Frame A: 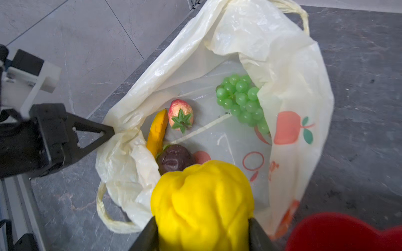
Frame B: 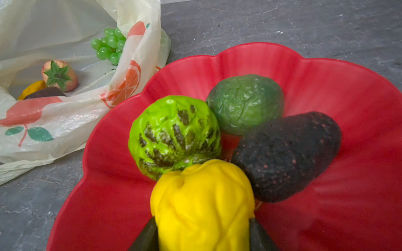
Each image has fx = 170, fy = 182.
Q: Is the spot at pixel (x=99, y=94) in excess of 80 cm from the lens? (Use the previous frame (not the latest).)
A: No.
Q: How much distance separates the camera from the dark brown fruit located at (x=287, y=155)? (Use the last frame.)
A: 10.1 cm.
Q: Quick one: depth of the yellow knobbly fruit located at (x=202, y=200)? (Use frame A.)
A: 7.5 cm.
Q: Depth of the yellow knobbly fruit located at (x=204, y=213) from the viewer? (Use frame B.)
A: That's 7.2 cm.
